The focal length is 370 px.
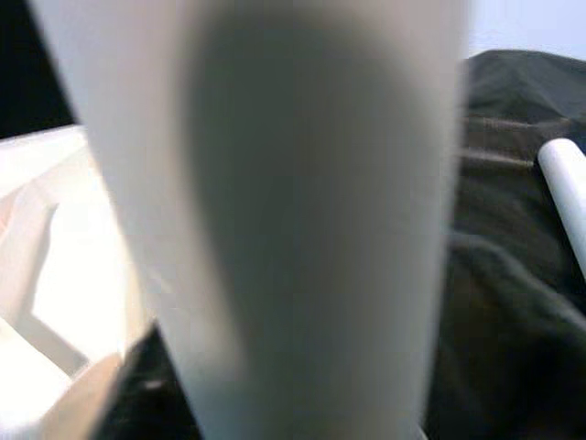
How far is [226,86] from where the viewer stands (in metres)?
0.079

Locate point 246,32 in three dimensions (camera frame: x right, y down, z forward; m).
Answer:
(-0.010, -0.039, 0.079)

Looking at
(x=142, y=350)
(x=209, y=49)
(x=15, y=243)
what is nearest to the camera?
(x=142, y=350)

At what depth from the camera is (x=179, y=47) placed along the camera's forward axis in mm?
87

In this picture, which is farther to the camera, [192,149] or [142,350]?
[192,149]

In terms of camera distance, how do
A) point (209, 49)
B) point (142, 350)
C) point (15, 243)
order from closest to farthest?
point (142, 350), point (209, 49), point (15, 243)

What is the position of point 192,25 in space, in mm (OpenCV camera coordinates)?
(-23, -43, 84)

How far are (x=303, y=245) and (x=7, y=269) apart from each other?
0.621 feet

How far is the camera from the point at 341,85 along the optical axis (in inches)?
3.36

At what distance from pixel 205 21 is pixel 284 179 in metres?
0.040

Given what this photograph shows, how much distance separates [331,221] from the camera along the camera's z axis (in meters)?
0.077

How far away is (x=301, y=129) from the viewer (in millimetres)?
77

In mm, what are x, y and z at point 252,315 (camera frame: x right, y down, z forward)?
(-8, 20, 73)

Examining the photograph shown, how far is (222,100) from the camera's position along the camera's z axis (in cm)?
7.9

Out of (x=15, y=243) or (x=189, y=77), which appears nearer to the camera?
(x=189, y=77)

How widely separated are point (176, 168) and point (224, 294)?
0.109ft

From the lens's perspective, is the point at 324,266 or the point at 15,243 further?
the point at 15,243

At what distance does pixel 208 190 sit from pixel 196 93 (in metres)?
0.022

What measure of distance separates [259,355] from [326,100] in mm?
55

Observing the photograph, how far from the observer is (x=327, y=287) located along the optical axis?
0.075 metres

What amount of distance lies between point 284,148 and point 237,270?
0.027 m

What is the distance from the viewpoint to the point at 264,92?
0.077 meters

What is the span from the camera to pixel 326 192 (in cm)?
7.8
